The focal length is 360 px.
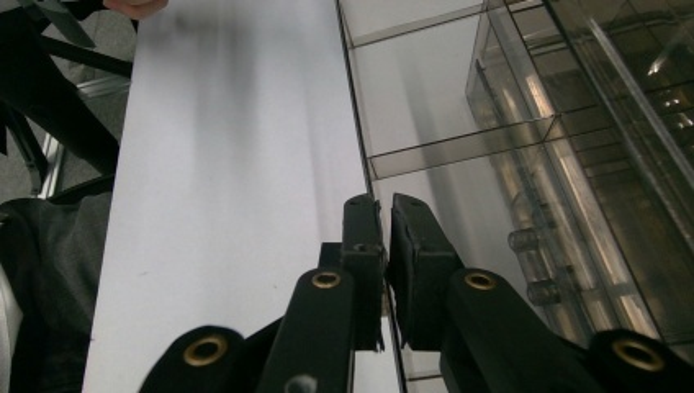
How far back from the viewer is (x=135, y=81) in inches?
11.76

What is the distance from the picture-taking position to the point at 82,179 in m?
1.160

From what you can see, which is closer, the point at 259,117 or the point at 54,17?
the point at 54,17

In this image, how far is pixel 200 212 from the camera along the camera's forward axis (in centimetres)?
23.6

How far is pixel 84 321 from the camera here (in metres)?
0.310

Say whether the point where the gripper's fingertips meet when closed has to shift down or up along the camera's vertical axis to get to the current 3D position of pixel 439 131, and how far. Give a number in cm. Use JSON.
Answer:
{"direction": "up", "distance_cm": 4.8}

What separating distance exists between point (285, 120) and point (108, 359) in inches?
7.22

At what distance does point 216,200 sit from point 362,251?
0.185 meters

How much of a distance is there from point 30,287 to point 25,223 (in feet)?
0.253

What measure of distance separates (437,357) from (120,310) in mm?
190

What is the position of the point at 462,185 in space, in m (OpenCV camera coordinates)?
(0.068, -0.006, 0.209)

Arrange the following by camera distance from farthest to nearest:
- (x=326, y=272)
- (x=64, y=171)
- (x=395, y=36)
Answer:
(x=64, y=171)
(x=395, y=36)
(x=326, y=272)

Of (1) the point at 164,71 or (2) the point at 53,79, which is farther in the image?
(2) the point at 53,79

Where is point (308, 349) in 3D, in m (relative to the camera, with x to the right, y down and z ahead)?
(-0.006, 0.022, 0.052)

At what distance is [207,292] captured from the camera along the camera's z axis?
0.212m

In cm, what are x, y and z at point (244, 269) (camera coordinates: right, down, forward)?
(-6.1, 4.4, 21.4)

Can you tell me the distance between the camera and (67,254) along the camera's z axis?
316 millimetres

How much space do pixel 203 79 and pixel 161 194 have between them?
10.1 centimetres

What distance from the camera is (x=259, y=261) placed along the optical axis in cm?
21.4

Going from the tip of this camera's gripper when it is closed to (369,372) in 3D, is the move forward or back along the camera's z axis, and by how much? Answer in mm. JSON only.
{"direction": "forward", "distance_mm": 66}

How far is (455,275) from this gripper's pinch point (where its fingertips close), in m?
0.045

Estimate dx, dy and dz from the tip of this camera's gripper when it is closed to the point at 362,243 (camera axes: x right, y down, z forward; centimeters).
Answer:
(-0.5, 0.4, -3.4)

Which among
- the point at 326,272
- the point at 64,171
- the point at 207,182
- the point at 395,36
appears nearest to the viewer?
the point at 326,272

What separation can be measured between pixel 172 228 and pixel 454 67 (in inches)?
8.61

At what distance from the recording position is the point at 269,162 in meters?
0.241

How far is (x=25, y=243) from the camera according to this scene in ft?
1.111

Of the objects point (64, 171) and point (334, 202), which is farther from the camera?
point (64, 171)
